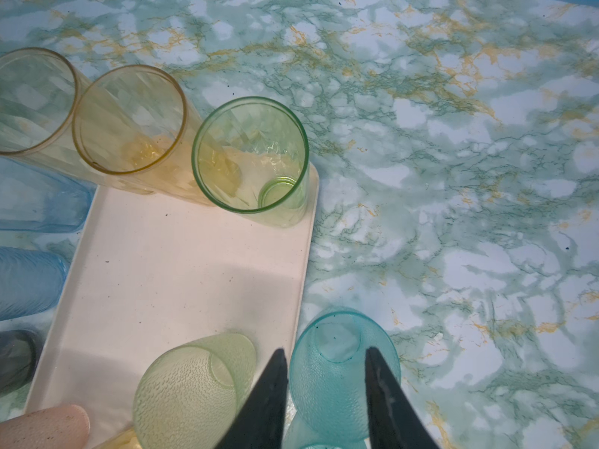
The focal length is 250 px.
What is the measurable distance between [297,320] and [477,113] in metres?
0.350

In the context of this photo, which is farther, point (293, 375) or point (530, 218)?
point (530, 218)

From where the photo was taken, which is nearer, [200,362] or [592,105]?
[200,362]

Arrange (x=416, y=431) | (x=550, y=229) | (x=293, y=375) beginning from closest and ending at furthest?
1. (x=416, y=431)
2. (x=293, y=375)
3. (x=550, y=229)

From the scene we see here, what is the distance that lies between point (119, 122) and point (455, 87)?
39.9cm

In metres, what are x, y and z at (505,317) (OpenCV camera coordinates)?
(0.242, 0.101, 0.279)

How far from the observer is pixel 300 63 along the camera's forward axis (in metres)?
0.357

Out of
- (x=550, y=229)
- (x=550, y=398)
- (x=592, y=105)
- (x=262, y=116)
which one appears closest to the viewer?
(x=262, y=116)

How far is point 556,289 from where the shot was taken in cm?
28.0

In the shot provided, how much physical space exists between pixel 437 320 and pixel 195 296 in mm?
283

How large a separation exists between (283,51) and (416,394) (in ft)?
1.463

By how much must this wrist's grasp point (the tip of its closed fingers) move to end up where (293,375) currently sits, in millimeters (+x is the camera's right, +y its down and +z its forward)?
(-12, 51, 85)

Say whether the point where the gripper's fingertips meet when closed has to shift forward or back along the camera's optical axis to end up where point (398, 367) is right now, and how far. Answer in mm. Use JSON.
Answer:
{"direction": "forward", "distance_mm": 80}

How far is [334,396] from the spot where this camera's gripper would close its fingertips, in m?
0.106

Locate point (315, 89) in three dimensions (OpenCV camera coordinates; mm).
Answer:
(24, -178, 348)

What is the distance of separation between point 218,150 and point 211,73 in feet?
0.696

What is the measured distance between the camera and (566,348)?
268 mm

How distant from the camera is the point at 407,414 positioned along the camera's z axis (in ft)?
0.209

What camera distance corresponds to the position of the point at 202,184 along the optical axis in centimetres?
18.0

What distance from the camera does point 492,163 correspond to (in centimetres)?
31.4

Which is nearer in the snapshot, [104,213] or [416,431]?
[416,431]

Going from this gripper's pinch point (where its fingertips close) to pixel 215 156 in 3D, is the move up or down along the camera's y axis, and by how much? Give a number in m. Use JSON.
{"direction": "up", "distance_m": 0.101}

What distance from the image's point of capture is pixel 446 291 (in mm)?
289

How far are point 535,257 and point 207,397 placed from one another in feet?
1.245

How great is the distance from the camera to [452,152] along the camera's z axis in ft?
1.049

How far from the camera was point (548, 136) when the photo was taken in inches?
12.46

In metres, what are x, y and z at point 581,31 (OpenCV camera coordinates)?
(0.432, -0.277, 0.344)
